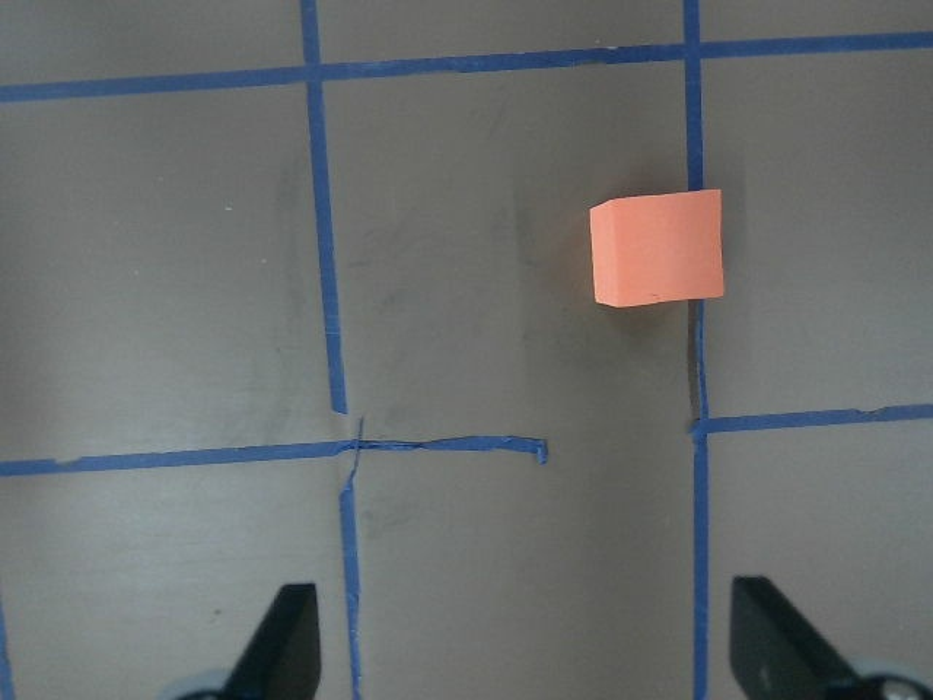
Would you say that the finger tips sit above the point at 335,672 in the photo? Yes.
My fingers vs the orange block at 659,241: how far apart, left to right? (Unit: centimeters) Right 9.2 cm.
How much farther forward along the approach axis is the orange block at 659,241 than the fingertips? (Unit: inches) About 9.0 in.
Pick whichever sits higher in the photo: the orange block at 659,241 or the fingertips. The orange block at 659,241.
